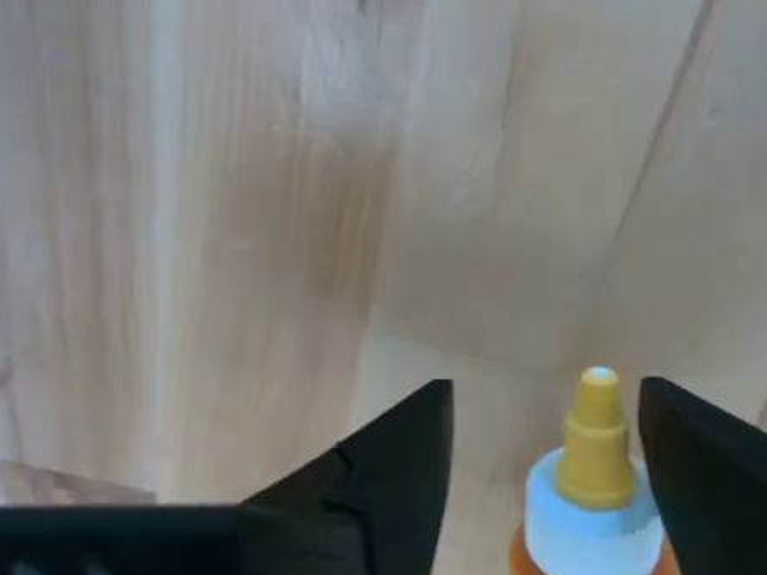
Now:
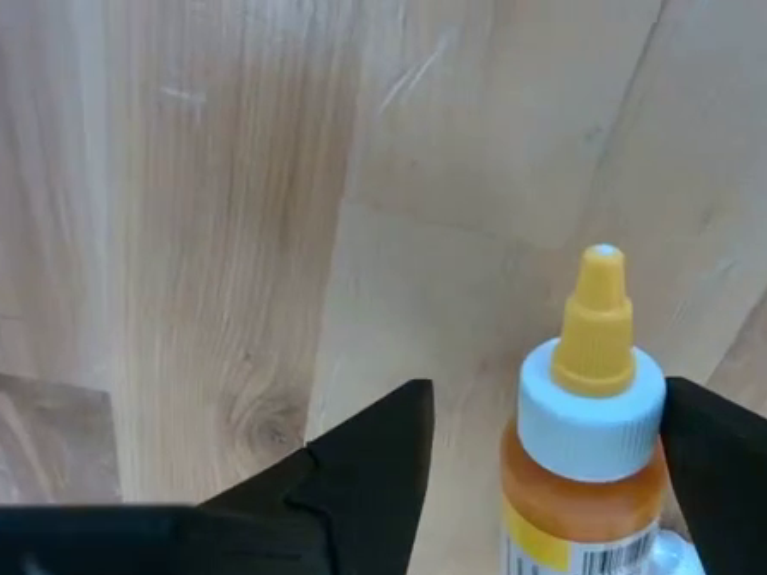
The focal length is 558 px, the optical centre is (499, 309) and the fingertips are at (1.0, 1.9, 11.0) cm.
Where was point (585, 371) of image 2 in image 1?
[586, 484]
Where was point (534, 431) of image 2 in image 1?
[540, 541]
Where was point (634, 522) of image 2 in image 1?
out of view
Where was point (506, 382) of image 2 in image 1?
[514, 491]
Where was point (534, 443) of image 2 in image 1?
[539, 554]
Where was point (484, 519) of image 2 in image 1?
out of view
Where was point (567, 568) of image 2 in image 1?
out of view
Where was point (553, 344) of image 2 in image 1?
[557, 455]
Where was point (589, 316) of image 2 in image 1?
[586, 433]
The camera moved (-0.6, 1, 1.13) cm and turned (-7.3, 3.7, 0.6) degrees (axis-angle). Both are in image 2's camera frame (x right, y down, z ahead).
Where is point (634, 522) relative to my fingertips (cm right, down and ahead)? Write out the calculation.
Match in image 1: out of view, so can't triangulate
Estimated depth ≈ 10.0 cm
Right of the camera = (x - centre x) * depth / focal length = (634 - 499) * 10.0 / 558 = 2.4 cm
Down from the camera = (y - centre y) * depth / focal length = (522 - 309) * 10.0 / 558 = 3.8 cm
Offset = (right, down, depth) - fingertips = (2.4, 3.8, 10.0) - (1.0, 1.9, 11.0) = (1.4, 1.9, -1.0) cm
Between the fingers? maybe
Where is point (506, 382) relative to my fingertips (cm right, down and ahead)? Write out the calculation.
Match in image 1: (514, 491)
Lens distortion: small
Without the rotation = (514, 491) rotated by (7.3, -3.7, -0.6) degrees = (479, 415)
Shift in y = 415 - 382 = 33 px
Pixels from centre = 415 - 309 = 106 px
Depth = (focal length * move down - pixels from centre * move ahead) / shift = (558 * 1 - 106 * 1.13) / 33 = (558 - 119.78) / 33 = 438.22 / 33 = 13.3 cm
Right of the camera = (x - centre x) * depth / focal length = (506 - 499) * 13.3 / 558 = 0.2 cm
Down from the camera = (y - centre y) * depth / focal length = (382 - 309) * 13.3 / 558 = 1.7 cm
Offset = (right, down, depth) - fingertips = (0.2, 1.7, 13.3) - (1.0, 1.9, 11.0) = (-0.8, -0.2, 2.3) cm
Between the fingers? no
